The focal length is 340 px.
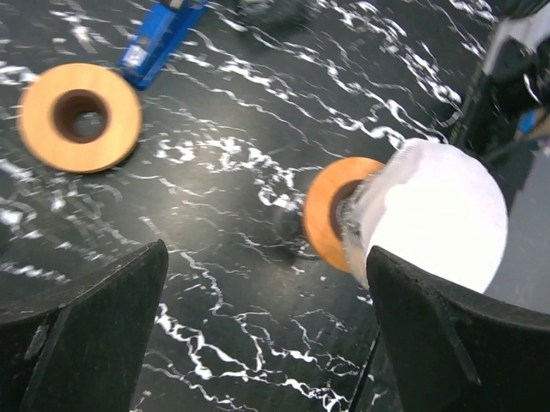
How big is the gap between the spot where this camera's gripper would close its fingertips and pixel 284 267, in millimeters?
271

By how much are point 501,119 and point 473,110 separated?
0.154 ft

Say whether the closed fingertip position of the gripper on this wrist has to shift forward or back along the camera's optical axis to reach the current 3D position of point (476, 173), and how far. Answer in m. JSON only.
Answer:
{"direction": "forward", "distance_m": 0.050}

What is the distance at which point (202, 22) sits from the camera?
425 millimetres

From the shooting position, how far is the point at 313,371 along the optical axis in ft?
1.342

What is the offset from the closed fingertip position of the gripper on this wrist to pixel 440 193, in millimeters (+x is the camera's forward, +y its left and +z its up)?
(43, -100, 27)

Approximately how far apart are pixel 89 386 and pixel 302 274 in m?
0.345

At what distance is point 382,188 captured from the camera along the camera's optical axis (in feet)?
0.635

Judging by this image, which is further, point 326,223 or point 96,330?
point 326,223

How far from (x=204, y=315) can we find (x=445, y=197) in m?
0.295

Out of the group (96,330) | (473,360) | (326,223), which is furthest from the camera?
(326,223)

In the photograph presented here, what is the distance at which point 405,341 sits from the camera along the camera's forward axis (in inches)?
4.14

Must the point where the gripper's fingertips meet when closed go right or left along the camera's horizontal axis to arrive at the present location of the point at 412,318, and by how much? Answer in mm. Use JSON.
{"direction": "right", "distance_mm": 45}

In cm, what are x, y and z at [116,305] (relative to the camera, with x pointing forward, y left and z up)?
(10.2, 4.6, -3.0)

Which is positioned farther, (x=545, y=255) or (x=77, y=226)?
(x=545, y=255)

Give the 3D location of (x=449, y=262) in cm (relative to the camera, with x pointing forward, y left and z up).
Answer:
(19.9, -10.7, -3.2)

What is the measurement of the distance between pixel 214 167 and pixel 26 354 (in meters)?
0.354

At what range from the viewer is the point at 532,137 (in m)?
0.494

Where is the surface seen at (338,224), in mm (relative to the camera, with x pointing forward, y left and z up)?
(279, -57, -13)

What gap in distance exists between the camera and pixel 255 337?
399mm

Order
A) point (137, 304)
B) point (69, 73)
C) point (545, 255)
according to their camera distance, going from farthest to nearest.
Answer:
point (545, 255) > point (69, 73) > point (137, 304)

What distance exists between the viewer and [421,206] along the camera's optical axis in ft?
0.622

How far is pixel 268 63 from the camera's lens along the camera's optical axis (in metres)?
0.437

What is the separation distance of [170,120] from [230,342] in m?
0.274

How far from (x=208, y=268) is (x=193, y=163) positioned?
12.6cm

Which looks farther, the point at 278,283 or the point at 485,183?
the point at 278,283

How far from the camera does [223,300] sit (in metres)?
0.396
